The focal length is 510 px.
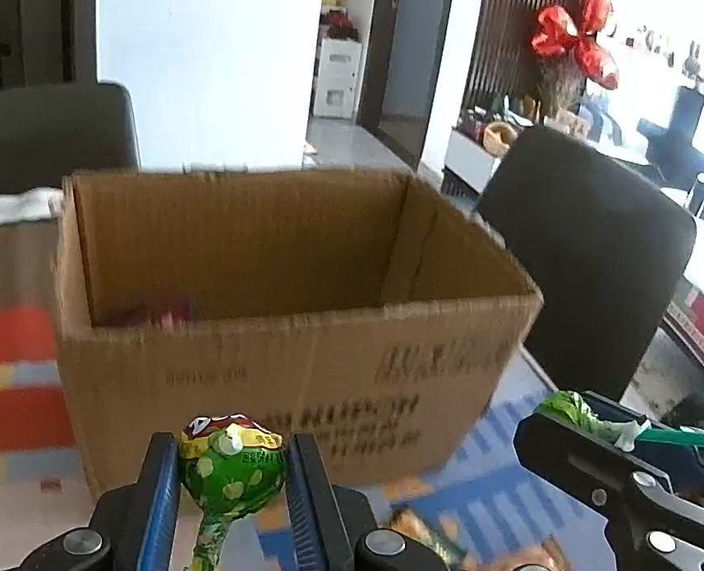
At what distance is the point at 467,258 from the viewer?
0.998ft

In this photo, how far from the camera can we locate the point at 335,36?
3298 mm

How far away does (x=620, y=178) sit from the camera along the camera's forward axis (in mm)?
694

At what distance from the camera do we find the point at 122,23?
3.435ft

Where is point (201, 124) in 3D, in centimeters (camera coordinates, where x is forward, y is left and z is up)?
(130.1, 39.7, 45.2)

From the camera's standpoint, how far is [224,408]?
0.666 ft

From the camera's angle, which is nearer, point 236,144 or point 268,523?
point 268,523

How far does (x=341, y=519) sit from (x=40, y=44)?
5.045 feet

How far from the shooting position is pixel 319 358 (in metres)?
0.204

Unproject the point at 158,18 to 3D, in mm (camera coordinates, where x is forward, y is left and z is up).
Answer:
(1083, 448, 691)

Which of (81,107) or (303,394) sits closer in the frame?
(303,394)

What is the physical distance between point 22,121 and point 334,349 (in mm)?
641

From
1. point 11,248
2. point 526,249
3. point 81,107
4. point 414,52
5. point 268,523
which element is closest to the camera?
point 268,523

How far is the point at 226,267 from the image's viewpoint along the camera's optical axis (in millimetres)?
327

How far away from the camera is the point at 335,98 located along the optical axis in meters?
3.493

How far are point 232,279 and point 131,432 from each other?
15.9 centimetres

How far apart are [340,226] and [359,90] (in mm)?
3437

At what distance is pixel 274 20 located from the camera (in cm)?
121.4

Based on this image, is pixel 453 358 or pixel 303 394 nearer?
pixel 303 394

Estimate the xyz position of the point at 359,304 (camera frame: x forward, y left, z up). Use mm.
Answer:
(398, -6, -15)

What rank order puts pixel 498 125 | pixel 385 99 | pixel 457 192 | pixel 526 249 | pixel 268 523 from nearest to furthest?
pixel 268 523
pixel 526 249
pixel 498 125
pixel 457 192
pixel 385 99

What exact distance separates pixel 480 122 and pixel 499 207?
66.06 inches

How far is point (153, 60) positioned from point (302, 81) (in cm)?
42.2
